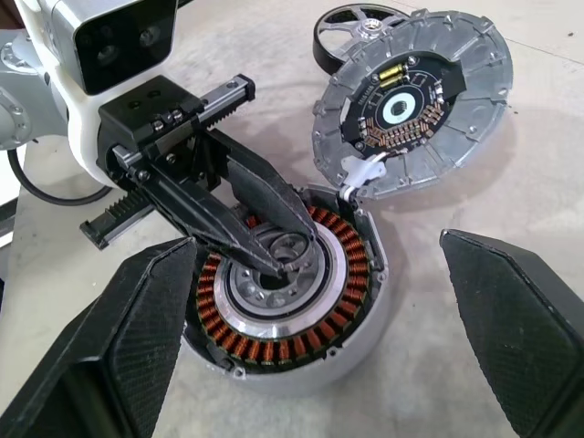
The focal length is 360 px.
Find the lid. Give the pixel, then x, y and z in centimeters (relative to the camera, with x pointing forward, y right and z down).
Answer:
(455, 73), at (15.2, 7.1, -6.2)

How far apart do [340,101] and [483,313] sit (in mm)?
133

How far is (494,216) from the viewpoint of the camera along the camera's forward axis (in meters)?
0.172

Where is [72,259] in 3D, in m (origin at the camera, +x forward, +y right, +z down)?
(0.235, -0.142, 0.027)

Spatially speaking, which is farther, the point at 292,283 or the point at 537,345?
the point at 292,283

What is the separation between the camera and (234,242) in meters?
0.141

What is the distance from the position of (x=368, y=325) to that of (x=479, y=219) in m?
0.082

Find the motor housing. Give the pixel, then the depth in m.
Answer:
(348,274), 0.148 m

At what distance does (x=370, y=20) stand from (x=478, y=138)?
0.178m

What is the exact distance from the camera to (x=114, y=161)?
15.5 centimetres

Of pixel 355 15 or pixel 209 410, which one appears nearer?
pixel 209 410

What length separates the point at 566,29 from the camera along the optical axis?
0.783 feet

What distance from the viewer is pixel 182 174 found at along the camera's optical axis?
0.167 m

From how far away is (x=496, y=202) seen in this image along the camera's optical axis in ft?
0.579

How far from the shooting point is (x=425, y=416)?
0.435 feet

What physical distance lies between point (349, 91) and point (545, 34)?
0.543 feet

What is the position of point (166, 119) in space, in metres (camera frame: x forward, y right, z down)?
(0.146, -0.049, -0.040)

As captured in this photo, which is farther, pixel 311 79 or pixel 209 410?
pixel 311 79

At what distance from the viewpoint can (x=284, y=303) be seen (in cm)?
14.6
